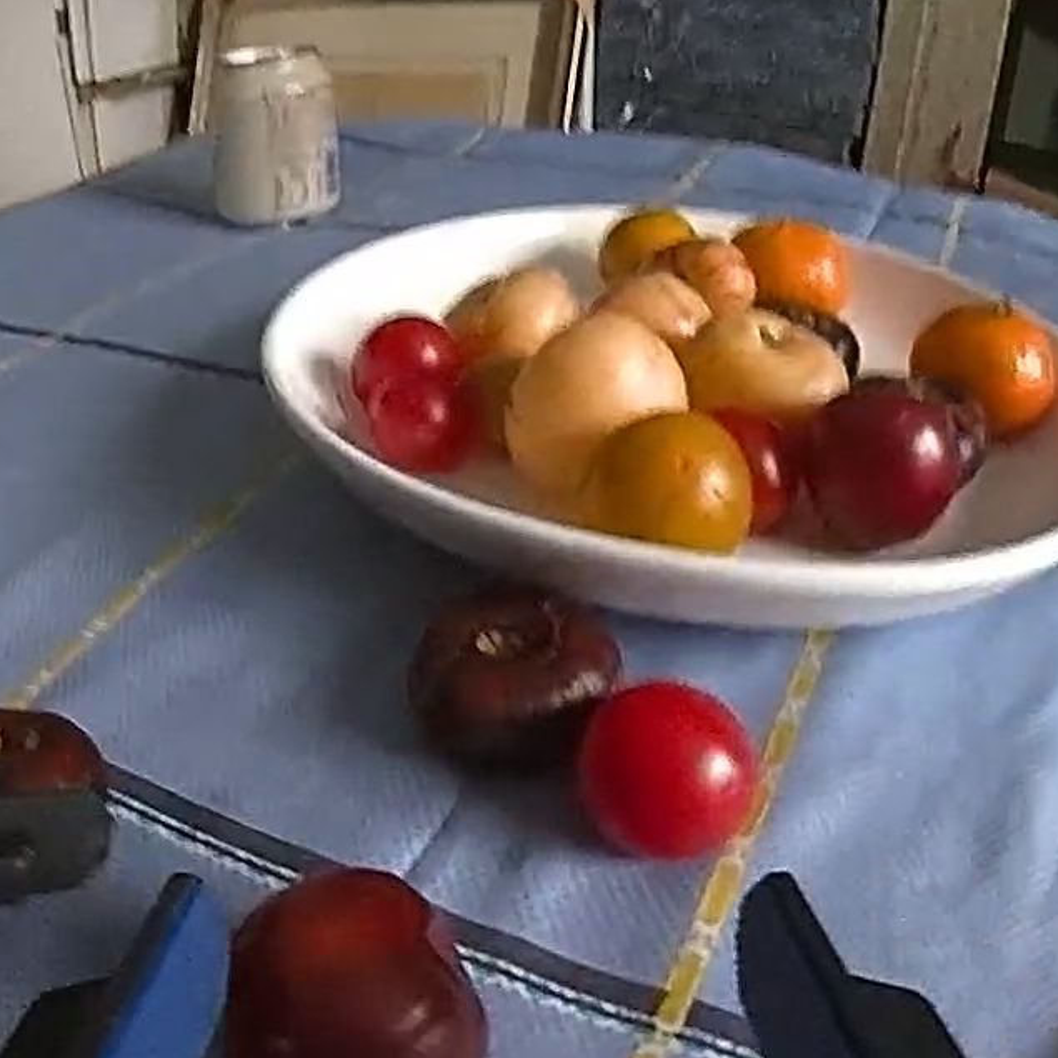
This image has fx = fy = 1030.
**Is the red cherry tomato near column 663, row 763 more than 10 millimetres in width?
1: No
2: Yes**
2

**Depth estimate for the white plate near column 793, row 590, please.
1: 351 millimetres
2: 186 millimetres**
2

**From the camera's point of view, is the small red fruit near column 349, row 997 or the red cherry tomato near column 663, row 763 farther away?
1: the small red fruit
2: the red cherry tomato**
2

